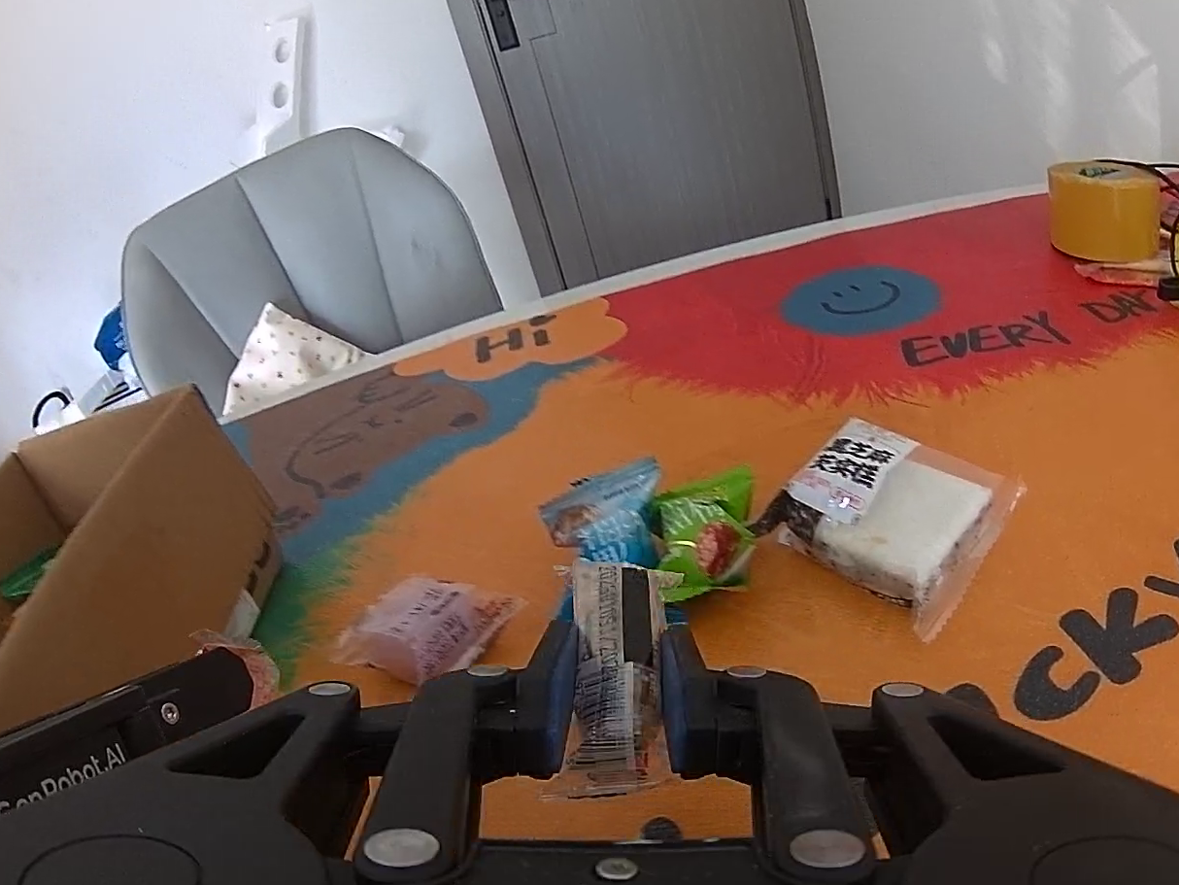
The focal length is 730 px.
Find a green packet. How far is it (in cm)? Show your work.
Location: (700, 519)
Endpoints: (661, 538), (749, 529)
Apparent span = sqrt((749 - 661)^2 + (538 - 529)^2) = 88 px
Real span: about 3.0 cm
Distance = focal length * real span / apparent span = 730 * 3.0 / 88 = 24.9 cm
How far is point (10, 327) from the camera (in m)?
1.707
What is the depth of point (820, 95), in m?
1.694
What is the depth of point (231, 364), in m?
0.794
